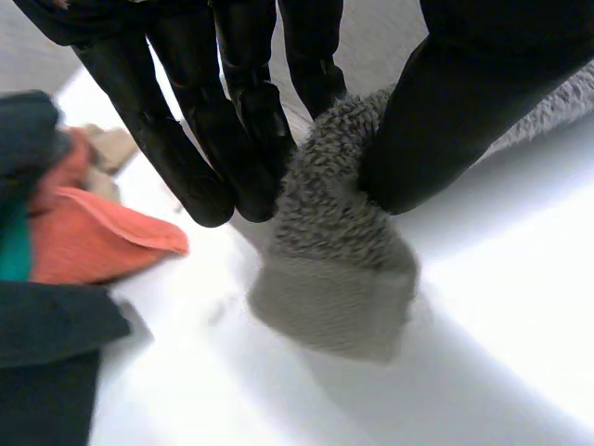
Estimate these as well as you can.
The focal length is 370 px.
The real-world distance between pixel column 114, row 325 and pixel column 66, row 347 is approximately 3.1 centimeters.
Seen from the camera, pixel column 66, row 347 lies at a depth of 23.1 centimeters.
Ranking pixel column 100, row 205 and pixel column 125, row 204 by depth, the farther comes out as pixel column 125, row 204.
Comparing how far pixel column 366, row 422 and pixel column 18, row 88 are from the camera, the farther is pixel column 18, row 88.
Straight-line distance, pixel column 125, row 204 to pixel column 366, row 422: 30.0 centimeters.
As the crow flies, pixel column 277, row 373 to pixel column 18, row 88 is 63.9 centimeters.
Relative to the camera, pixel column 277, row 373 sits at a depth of 23.9 centimeters.
